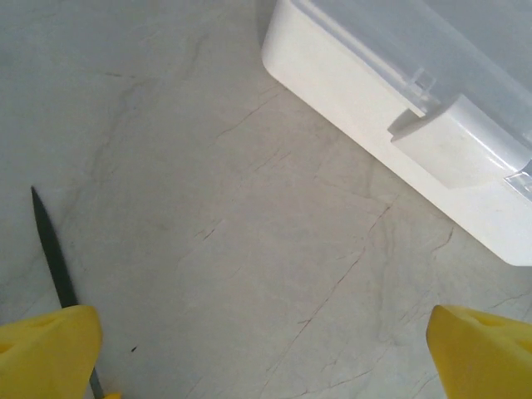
Prompt: Which thirds line would the screwdriver shaft @ [51, 253] have to cross the centre of the frame to reach: right or left?
Response: right

Prompt: If this photo were flipped top to bottom, which half would the part of the case @ [349, 91] appear in, right or left?
Response: right

